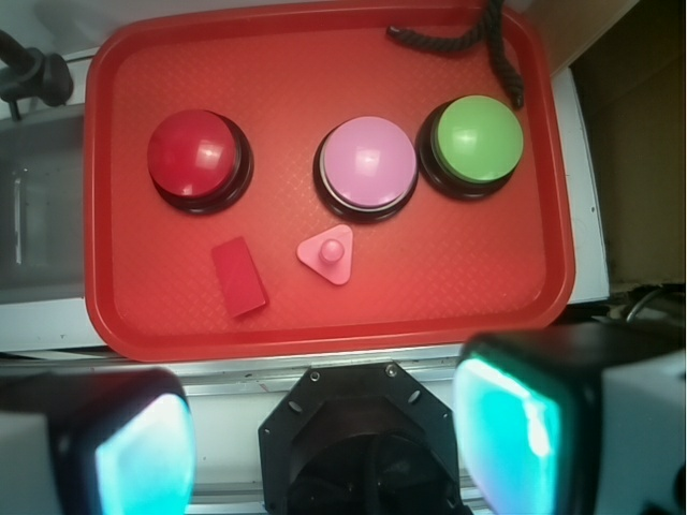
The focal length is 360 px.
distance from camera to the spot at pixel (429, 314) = 30 centimeters.
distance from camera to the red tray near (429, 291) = 30 centimeters.
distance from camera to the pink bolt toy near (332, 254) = 28 centimeters.
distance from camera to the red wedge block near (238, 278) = 29 centimeters.
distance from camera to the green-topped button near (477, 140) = 28 centimeters.
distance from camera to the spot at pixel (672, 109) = 24 centimeters.
